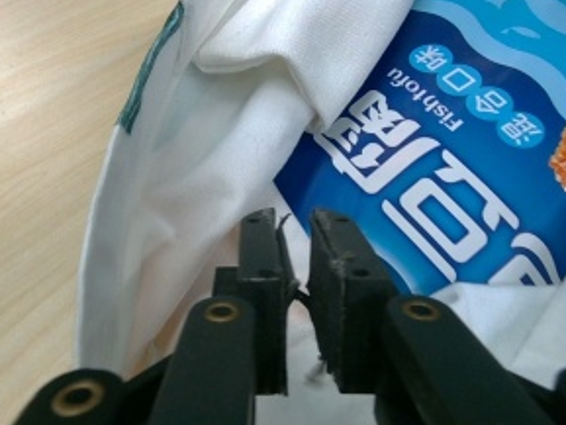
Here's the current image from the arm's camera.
Q: How far is the packet located at 472,143 from me, looking through this camera?
A: Close to 167 mm.
Q: How far does point 367,183 lie from the point of view of this shot?
A: The camera is 167 mm from point 367,183.
Q: Work out how far point 359,304 is from the camera's viewpoint.
A: It's about 77 mm away.
Q: Distance from camera to point 20,377 minus distance to point 271,87: what is it?
A: Point 20,377 is farther by 44 mm.
Q: Check whether the distance from the camera to point 380,20 is below 79 mm. Answer yes or no.
A: no
Q: Point 390,306 or point 136,0, which one's closer?
A: Point 390,306 is nearer the lens.
